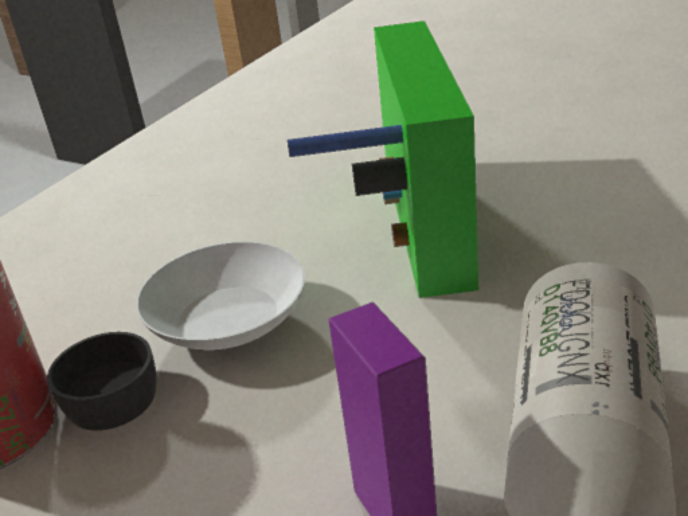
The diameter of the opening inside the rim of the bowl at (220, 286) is 4.0 inches.
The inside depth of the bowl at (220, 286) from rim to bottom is 0.9 inches.
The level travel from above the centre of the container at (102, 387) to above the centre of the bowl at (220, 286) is 3.4 inches.
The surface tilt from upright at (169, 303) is 50°.
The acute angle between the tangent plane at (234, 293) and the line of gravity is 89°.
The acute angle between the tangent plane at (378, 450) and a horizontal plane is 90°.
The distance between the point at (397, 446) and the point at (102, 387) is 8.6 inches.
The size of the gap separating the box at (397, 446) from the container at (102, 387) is 5.3 inches.
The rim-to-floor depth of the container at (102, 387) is 0.8 inches.
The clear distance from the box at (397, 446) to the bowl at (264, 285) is 4.4 inches.
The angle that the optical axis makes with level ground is 33°.
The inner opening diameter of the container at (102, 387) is 2.1 inches.
